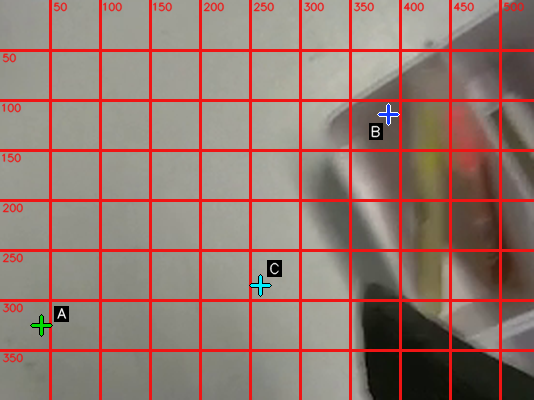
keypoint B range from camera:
30.1 centimeters
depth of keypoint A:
35.6 centimeters
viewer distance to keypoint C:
35.0 centimeters
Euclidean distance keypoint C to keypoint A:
10.7 centimeters
